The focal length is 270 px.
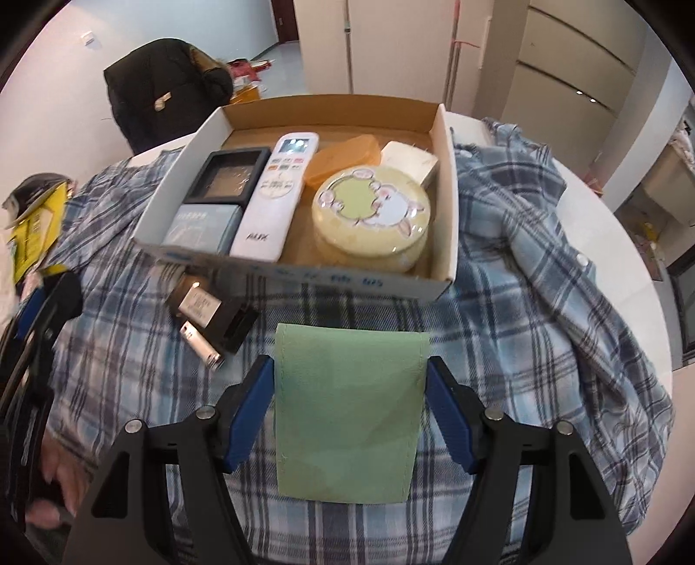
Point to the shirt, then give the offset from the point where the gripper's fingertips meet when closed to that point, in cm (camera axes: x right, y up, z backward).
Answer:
(521, 304), offset (12.1, 2.6, -2.8)

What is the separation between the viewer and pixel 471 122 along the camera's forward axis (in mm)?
270

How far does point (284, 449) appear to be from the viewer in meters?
0.108

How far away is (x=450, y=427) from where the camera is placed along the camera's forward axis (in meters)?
0.077

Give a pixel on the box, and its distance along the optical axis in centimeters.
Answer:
[304,274], 16.0 centimeters

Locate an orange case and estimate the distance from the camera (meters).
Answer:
[343,159], 0.181 meters

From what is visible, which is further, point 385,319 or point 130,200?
point 130,200

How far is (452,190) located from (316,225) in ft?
0.297

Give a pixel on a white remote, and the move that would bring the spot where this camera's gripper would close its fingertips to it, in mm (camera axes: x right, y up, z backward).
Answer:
[274,200], offset (-57, 106, -64)

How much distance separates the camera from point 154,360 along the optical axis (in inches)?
6.53

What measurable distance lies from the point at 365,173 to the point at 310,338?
0.106m

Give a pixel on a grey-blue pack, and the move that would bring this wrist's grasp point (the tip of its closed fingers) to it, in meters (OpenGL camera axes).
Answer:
[202, 228], offset (-0.114, 0.085, -0.055)

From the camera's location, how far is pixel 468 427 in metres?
0.065

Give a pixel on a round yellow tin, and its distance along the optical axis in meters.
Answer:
(374, 217), 0.142 meters

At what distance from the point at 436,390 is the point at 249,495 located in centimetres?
13.9

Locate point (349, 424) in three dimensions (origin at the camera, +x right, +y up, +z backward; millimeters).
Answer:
(1, -60, -109)

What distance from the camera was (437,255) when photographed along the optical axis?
0.538ft

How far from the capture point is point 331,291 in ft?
0.586

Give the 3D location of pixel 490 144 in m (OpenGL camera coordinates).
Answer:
(0.171, 0.173, -0.248)

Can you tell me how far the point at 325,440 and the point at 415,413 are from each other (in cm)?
4.3

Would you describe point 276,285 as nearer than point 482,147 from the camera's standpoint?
Yes

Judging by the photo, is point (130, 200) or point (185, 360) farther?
point (130, 200)

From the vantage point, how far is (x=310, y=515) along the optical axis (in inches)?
4.77
